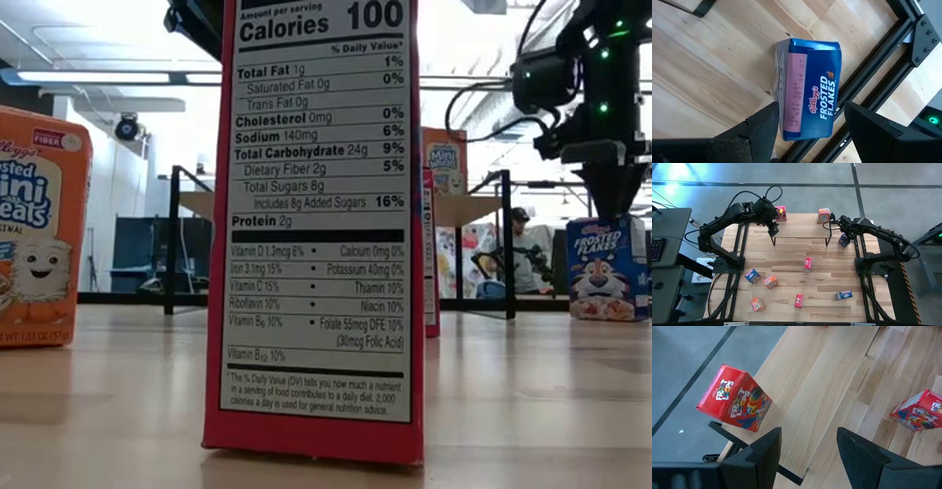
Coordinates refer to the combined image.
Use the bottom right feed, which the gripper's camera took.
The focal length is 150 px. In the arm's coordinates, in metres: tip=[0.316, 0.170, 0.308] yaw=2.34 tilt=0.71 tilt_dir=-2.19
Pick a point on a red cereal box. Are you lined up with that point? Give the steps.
Red cereal box: pixel (736, 398)
Going straight down, the gripper lands at: (820, 454)
Error right in the picture ≈ -0.102 m
Error up in the picture ≈ 0.061 m
Picture right, in the arm's axes = (cos(yaw), sin(yaw)) = (cos(2.34), sin(2.34)) = (-0.696, 0.718)
Picture up, in the arm's axes = (-sin(yaw), cos(yaw)) = (-0.718, -0.696)
Move = error right × picture right + error up × picture up = -0.102 × (-0.696, 0.718) + 0.061 × (-0.718, -0.696) = (0.027, -0.116) m
Target = tip + move = (0.316, 0.170) + (0.027, -0.116) = (0.343, 0.054) m
Distance to move = √(0.027² + (-0.116)²) = 0.119 m
Lined up (within 0.02 m)? 0.119 ≥ 0.02, so no
